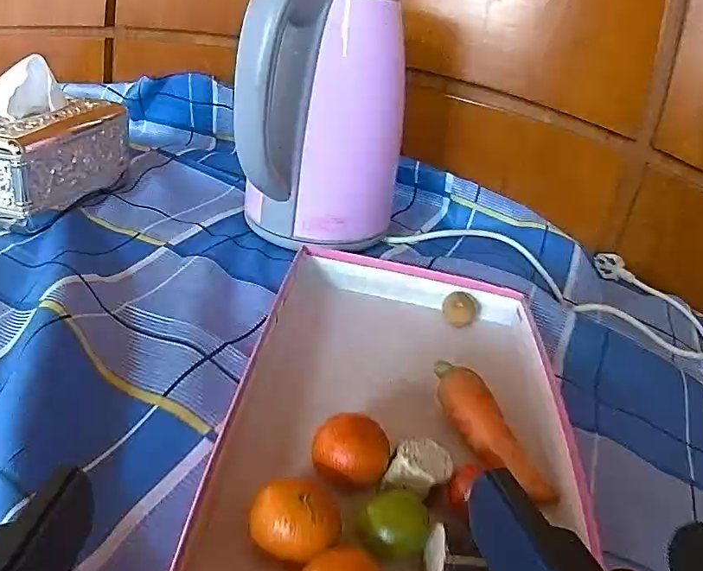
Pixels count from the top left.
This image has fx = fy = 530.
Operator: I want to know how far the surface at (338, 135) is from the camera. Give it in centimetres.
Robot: 43
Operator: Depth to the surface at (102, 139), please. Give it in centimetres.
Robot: 50
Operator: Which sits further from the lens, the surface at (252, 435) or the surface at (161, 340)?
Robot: surface at (161, 340)
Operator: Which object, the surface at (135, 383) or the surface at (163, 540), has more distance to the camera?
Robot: surface at (135, 383)
